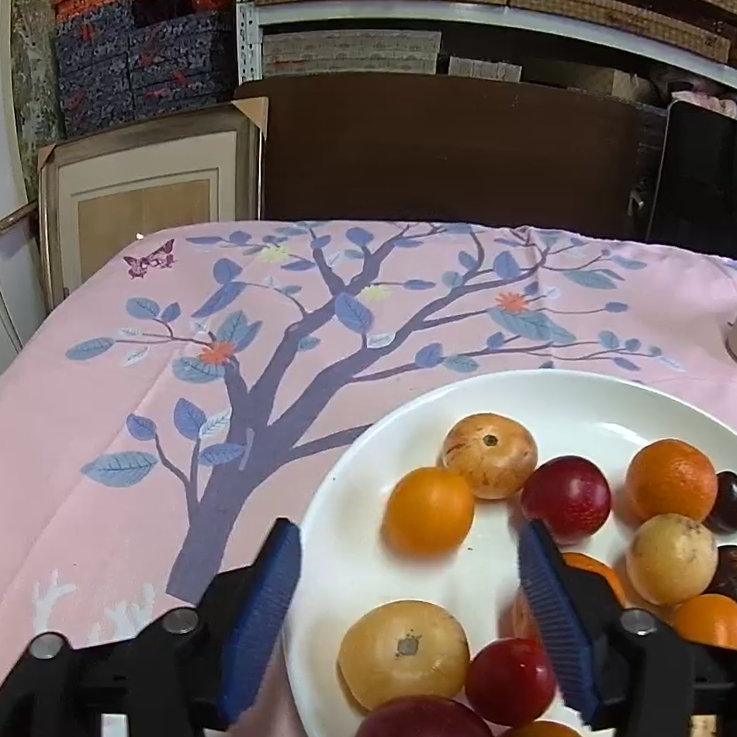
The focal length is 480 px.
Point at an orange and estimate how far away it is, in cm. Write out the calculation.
Location: (429, 510)
Endpoints: (419, 559), (438, 467)
Apparent size = sqrt((438 - 419)^2 + (559 - 467)^2) = 94 px
True size: about 3.9 cm
Distance = focal length * true size / apparent size = 480 * 3.9 / 94 = 19.9 cm
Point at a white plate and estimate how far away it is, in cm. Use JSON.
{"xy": [571, 382], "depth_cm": 25.5}
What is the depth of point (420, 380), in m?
0.30
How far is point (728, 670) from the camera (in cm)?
6.4
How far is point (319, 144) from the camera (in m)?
0.89
